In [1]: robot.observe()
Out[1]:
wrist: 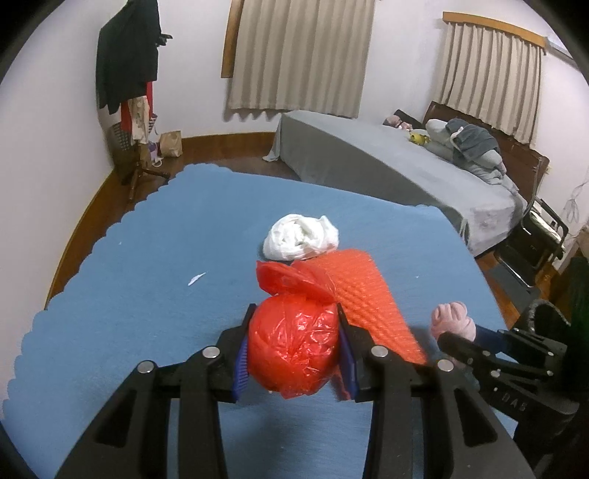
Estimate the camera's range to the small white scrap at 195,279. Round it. approximately 22 centimeters
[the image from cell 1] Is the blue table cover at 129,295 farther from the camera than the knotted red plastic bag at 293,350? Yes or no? yes
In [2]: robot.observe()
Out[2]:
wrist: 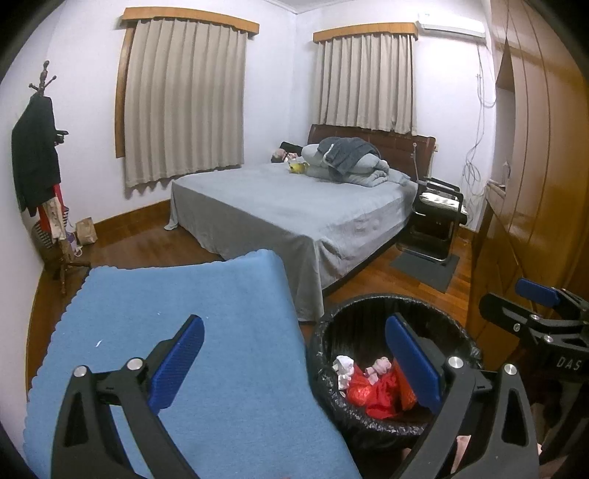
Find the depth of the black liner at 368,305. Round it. approximately 47 centimeters
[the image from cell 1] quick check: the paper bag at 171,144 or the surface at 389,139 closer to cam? the surface at 389,139
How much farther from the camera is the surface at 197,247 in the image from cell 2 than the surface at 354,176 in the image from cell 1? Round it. 59 centimeters
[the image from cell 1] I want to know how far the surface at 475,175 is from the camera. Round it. approximately 124 centimeters
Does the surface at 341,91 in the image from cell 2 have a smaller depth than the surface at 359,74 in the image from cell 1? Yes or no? no
